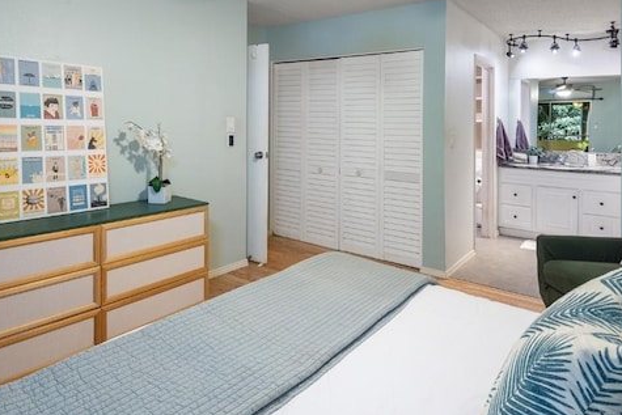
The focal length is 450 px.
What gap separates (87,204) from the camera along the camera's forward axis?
9.55 feet

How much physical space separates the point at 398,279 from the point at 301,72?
342cm

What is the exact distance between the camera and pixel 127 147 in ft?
10.6

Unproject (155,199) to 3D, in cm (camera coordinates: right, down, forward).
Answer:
(-110, -6, 319)

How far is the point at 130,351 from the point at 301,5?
365 centimetres

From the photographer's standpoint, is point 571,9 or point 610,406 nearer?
point 610,406

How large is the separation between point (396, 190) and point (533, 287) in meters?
1.48

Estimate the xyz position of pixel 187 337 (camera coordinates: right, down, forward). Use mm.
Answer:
(-420, 444, 1542)

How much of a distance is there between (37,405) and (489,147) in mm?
5155

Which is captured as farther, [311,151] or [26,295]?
[311,151]

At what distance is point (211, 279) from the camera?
3.92m

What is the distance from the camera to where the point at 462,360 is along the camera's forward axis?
4.59ft

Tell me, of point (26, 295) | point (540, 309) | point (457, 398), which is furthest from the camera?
point (540, 309)

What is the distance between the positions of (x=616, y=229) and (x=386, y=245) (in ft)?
8.22

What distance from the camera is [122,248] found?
274 centimetres

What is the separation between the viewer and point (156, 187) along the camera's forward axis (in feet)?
10.4

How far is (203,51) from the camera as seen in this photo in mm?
3689

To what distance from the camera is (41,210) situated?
269 centimetres

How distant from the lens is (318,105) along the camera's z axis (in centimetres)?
484

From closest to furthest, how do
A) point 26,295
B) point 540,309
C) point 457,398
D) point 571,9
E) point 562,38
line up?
point 457,398, point 26,295, point 540,309, point 571,9, point 562,38

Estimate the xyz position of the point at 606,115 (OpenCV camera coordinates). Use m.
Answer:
(3.49, -1.08, 5.19)

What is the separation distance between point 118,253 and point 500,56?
4.87 metres

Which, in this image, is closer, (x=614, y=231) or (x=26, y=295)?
(x=26, y=295)
